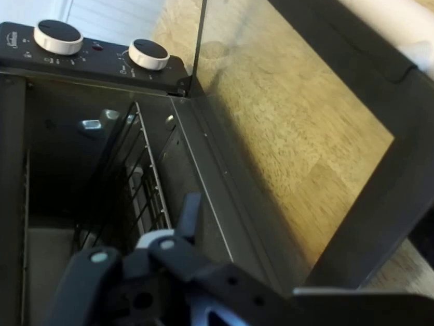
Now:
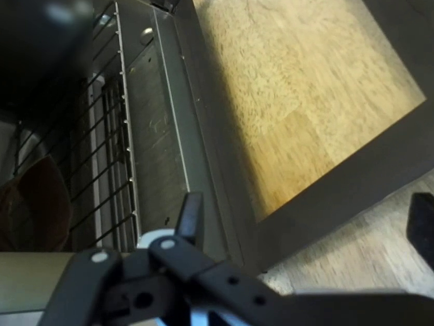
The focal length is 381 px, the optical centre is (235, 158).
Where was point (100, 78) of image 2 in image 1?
[138, 169]
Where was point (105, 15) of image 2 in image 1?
[130, 115]
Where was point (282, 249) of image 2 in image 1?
hidden
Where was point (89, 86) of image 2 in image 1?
[129, 179]
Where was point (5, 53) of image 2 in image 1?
[53, 169]
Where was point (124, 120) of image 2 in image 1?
[161, 209]
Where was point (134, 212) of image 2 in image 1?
hidden
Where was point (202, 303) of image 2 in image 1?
on the gripper
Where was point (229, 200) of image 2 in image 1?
[274, 266]
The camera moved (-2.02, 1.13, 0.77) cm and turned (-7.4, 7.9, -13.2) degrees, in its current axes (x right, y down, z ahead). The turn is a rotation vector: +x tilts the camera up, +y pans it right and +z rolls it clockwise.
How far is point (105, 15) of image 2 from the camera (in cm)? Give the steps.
Match in image 1: (130, 115)
Lens distortion: small
With the camera's turn undone = (130, 115) rotated by (7.4, -7.9, 13.2) degrees = (87, 30)
Shift in x = 87 - 105 = -18 px
Pixels from centre = 87 - 235 = -148 px
Depth = (focal length * move right - pixels from centre * move ahead) / shift = (381 * (-2.02) - (-148) * 0.77) / (-18) = (-769.62 - (-113.96)) / (-18) = -655.66 / (-18) = 36.4 cm
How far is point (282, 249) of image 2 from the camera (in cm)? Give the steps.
Match in image 1: hidden, so can't triangulate
Depth by eye ≈ 21.6 cm
